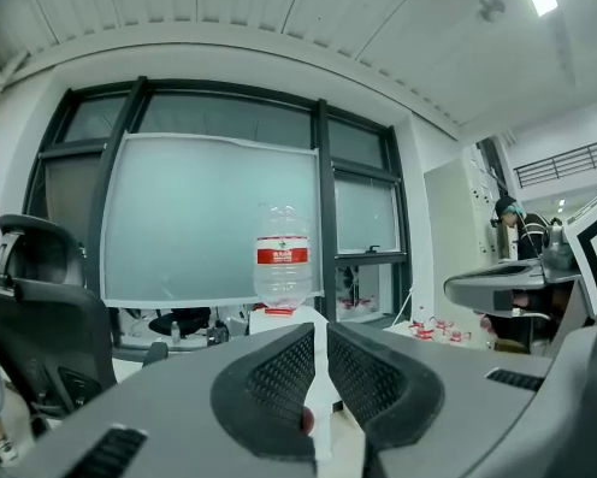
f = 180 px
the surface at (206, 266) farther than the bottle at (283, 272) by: 49 centimeters.
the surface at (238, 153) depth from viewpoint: 127 centimeters.
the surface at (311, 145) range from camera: 155 centimeters.
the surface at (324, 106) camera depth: 146 centimeters.
